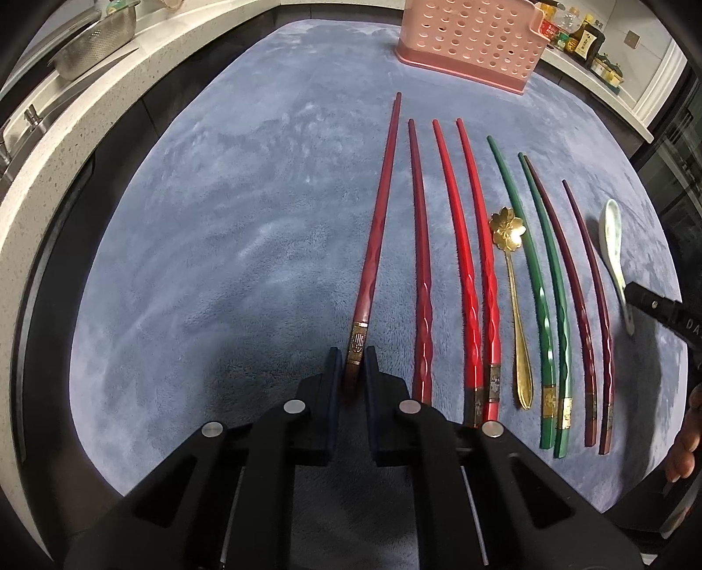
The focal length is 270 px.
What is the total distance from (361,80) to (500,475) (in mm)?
302

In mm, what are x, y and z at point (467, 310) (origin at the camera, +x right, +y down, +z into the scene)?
(61, 13, 133)

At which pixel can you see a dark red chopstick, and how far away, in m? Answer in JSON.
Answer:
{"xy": [377, 228], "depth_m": 0.149}

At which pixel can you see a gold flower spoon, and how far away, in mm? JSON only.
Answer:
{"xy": [509, 236], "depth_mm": 142}

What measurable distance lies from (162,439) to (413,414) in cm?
13.0

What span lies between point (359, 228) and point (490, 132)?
0.571 ft

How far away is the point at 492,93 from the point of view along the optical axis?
0.24 m

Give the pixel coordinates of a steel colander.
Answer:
(91, 44)

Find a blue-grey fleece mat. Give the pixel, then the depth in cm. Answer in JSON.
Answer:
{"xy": [219, 219], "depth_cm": 14.6}

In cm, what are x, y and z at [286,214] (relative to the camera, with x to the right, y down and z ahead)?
(-3.8, -4.0, 14.8)

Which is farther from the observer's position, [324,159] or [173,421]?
[324,159]

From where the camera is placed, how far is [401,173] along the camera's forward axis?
0.17m

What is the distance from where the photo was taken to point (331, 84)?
0.678 feet

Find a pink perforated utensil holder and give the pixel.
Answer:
[474,39]

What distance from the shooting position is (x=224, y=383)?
0.12 meters

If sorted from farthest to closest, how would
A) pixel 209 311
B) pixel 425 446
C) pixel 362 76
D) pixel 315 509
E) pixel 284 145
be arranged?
pixel 362 76, pixel 284 145, pixel 209 311, pixel 315 509, pixel 425 446

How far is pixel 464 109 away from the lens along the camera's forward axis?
0.21 m

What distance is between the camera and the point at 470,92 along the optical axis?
22.8cm

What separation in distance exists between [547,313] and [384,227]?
114 mm

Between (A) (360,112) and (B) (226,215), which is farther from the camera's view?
(A) (360,112)

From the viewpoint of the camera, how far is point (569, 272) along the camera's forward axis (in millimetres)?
149

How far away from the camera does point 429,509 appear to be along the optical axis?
0.04 metres
